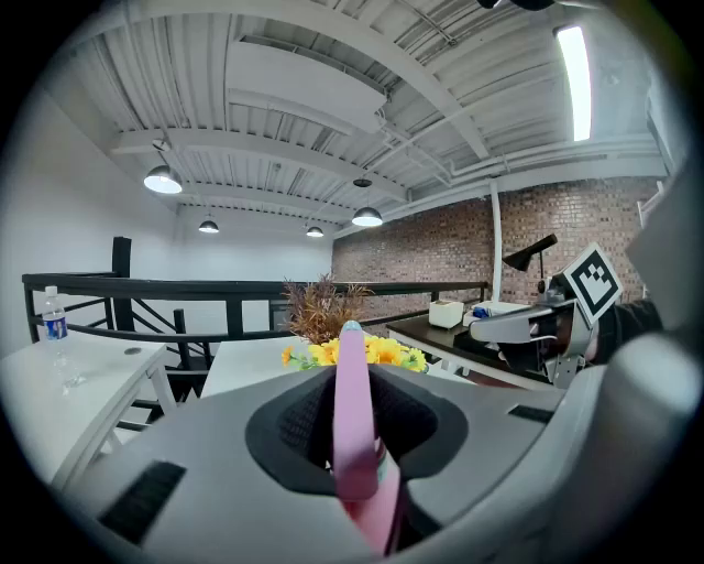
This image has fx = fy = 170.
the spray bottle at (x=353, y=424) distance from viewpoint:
0.07 metres.
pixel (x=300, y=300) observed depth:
0.38 metres.
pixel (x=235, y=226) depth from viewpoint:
3.82 metres.
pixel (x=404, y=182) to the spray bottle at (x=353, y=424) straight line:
3.60 metres.
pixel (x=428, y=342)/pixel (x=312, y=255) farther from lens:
Pixel (x=312, y=255).
